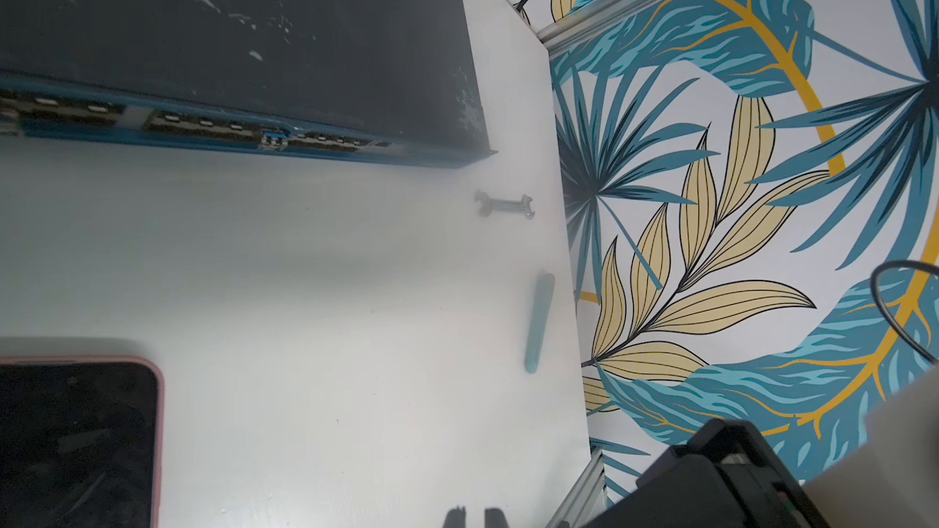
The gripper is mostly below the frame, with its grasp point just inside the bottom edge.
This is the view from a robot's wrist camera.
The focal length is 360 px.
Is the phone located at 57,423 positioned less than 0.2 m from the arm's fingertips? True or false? True
